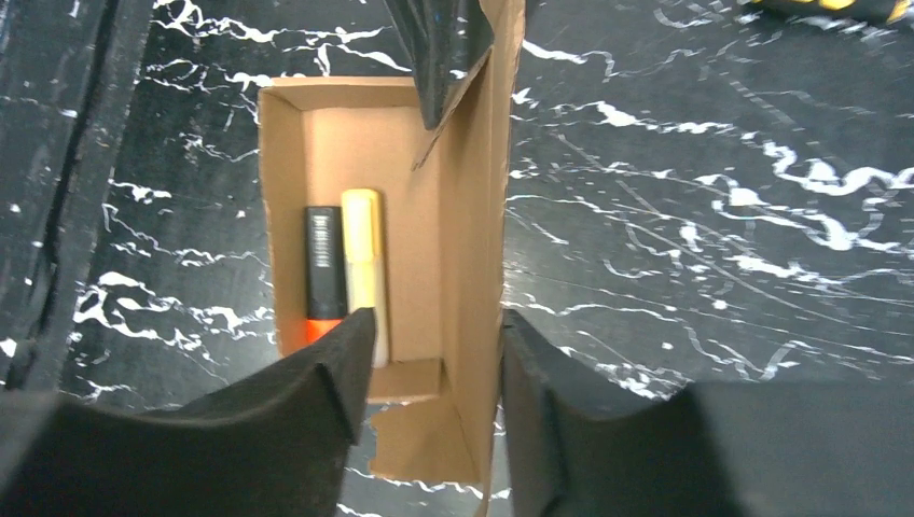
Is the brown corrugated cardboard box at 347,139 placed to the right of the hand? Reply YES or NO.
NO

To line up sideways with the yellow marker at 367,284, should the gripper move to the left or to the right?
left

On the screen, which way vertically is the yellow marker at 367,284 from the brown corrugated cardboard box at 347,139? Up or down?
down

